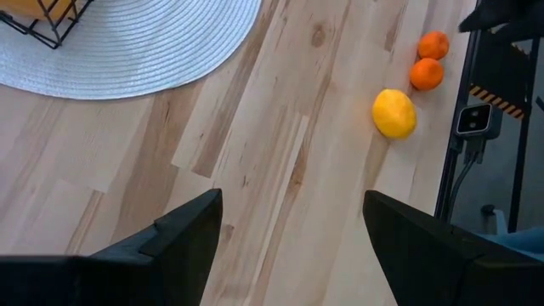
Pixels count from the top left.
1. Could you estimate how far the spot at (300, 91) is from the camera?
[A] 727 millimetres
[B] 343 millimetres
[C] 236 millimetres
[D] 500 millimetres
[B]
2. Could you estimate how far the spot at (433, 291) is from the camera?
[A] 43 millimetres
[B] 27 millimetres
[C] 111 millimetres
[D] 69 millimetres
[D]
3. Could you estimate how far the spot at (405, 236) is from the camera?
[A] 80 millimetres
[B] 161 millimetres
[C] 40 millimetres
[A]
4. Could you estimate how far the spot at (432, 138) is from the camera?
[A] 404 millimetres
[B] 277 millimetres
[A]
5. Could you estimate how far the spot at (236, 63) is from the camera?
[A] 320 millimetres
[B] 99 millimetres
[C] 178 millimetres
[A]
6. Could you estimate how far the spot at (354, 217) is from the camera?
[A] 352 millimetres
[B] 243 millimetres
[A]
